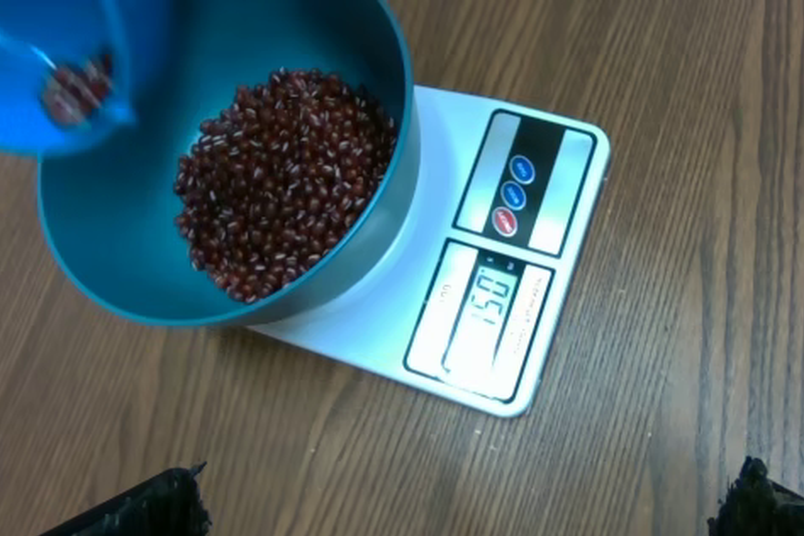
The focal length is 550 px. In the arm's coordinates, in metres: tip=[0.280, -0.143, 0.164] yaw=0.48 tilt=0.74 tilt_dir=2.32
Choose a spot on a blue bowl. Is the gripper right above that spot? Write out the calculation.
Blue bowl: at (107, 201)
Where the gripper would land: (556, 467)
Offset right in the image ≈ -0.196 m
Offset up in the image ≈ 0.118 m
Image right, in the arm's axes = (cos(yaw), sin(yaw)) = (cos(0.48), sin(0.48)) = (0.887, 0.462)
Image up, in the arm's axes = (-sin(yaw), cos(yaw)) = (-0.462, 0.887)
Move = offset right · image right + offset up · image up = -0.196 · (0.887, 0.462) + 0.118 · (-0.462, 0.887) = (-0.228, 0.014) m
New position = tip + move = (0.280, -0.143) + (-0.228, 0.014) = (0.052, -0.129) m
Length of the move = √((-0.228)² + 0.014²) = 0.228 m
Lined up (within 0.02 m)? 0.228 ≥ 0.02, so no
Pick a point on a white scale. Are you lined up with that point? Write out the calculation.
White scale: at (443, 323)
Where the gripper would land: (556, 467)
Offset right in the image ≈ -0.051 m
Offset up in the image ≈ 0.067 m
Image right, in the arm's axes = (cos(yaw), sin(yaw)) = (cos(0.48), sin(0.48)) = (0.887, 0.462)
Image up, in the arm's axes = (-sin(yaw), cos(yaw)) = (-0.462, 0.887)
Move = offset right · image right + offset up · image up = -0.051 · (0.887, 0.462) + 0.067 · (-0.462, 0.887) = (-0.076, 0.036) m
New position = tip + move = (0.280, -0.143) + (-0.076, 0.036) = (0.204, -0.107) m
Length of the move = √((-0.076)² + 0.036²) = 0.084 m
Lined up (within 0.02 m)? 0.084 ≥ 0.02, so no
